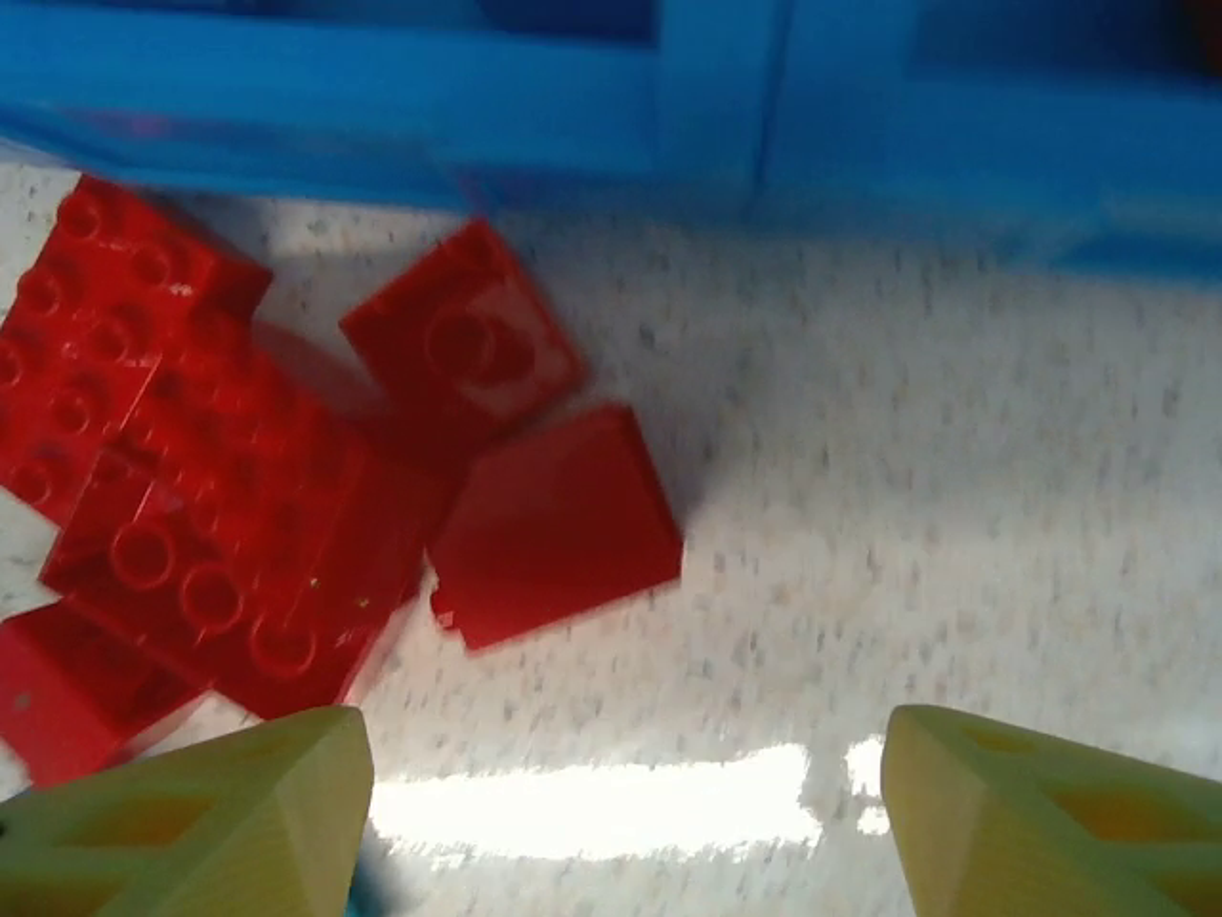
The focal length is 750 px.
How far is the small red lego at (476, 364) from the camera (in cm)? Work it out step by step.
True span ≈ 3.3 cm
Opposite edges: (412, 265), (516, 425)
Span in the image = √((516 − 412)² + (425 − 265)²) = 191 px
Depth = focal length × true span / span in the image = 750 × 3.3 / 191 = 13.0 cm
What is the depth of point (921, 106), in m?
0.086
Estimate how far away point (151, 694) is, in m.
0.146
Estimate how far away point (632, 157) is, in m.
0.092
